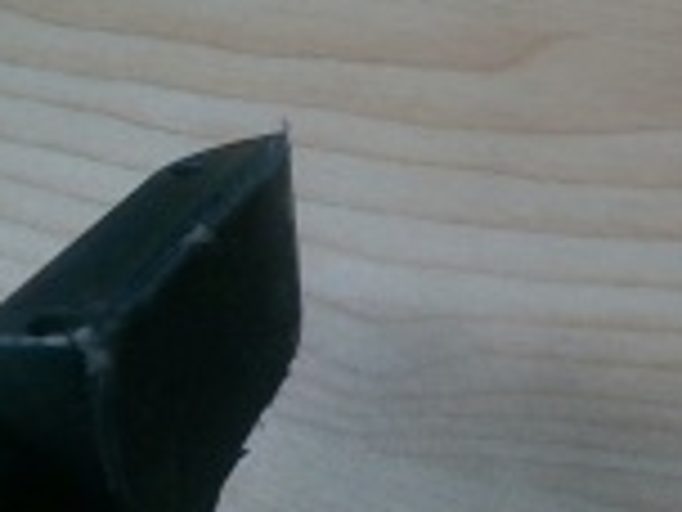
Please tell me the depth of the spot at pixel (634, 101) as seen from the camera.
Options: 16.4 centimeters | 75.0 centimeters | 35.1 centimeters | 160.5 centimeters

16.4 centimeters

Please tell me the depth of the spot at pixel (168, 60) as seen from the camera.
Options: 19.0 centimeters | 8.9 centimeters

19.0 centimeters

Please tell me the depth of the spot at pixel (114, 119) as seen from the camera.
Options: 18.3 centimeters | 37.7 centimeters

18.3 centimeters

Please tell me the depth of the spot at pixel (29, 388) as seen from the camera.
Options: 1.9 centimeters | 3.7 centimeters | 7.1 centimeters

7.1 centimeters

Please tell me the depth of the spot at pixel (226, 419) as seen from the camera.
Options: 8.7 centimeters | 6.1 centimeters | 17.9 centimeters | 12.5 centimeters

8.7 centimeters

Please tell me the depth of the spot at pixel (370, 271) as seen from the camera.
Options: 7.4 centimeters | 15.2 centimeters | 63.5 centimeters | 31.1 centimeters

15.2 centimeters

